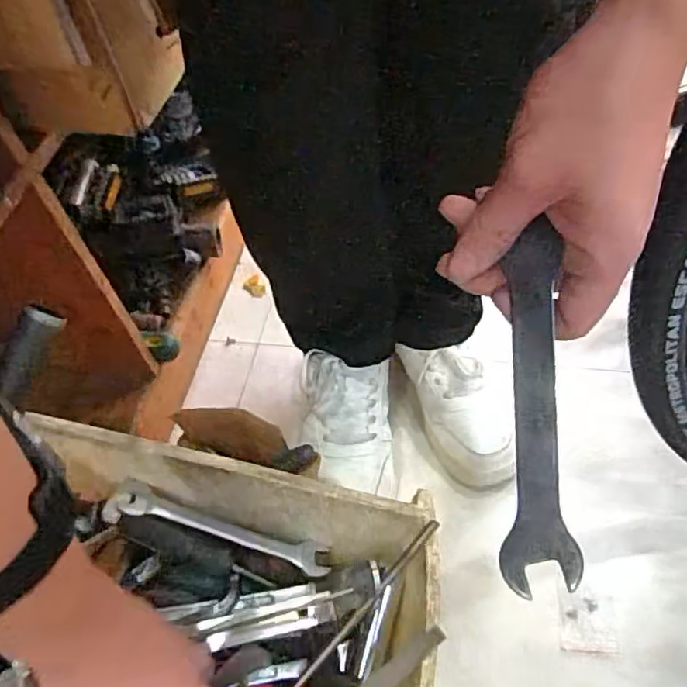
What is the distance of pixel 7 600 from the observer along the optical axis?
25.7 cm

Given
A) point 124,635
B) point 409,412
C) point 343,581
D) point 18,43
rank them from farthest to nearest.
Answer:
point 409,412 > point 343,581 > point 18,43 > point 124,635

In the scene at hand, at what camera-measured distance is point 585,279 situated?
26.8 cm

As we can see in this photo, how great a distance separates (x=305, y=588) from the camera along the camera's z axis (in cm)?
48.7

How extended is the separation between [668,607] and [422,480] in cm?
27.1

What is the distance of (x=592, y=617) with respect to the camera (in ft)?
1.746

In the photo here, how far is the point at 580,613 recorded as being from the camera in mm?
536

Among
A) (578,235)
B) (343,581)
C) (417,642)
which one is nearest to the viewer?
(578,235)

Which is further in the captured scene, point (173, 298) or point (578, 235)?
point (173, 298)

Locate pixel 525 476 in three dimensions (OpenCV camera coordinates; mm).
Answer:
(89, 66, 283)

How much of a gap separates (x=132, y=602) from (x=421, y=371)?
0.391 meters

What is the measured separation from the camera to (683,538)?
571 millimetres

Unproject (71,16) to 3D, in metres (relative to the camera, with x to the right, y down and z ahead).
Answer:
(-0.171, -0.203, 0.428)

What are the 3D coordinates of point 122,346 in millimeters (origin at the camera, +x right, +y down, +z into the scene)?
(-232, 9, 659)

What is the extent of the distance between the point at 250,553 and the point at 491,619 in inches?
9.79

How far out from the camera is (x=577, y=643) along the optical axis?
52.2 cm

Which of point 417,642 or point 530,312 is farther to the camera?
point 417,642

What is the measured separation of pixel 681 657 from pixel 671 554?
10.0 centimetres

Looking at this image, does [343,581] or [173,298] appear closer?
[343,581]

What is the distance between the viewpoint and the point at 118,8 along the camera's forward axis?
439mm

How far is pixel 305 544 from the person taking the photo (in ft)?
1.620

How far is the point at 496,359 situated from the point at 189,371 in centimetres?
37.6

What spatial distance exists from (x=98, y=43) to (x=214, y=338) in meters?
0.433
